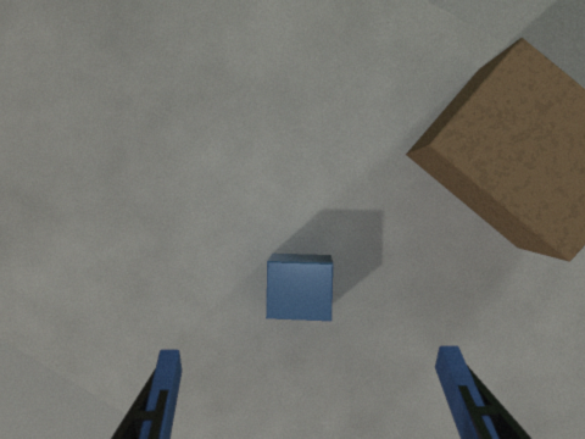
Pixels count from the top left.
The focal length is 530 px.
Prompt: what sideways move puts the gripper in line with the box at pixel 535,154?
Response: right by 13.0 centimetres

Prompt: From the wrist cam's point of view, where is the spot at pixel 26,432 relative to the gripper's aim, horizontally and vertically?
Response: left by 18.6 centimetres, down by 22.7 centimetres

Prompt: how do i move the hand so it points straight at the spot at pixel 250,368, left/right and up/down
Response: left by 2.3 centimetres, down by 17.6 centimetres

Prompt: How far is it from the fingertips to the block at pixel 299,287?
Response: 17.9 centimetres

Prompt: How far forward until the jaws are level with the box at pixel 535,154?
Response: 15.2 centimetres

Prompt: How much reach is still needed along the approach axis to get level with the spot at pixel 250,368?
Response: 16.0 centimetres

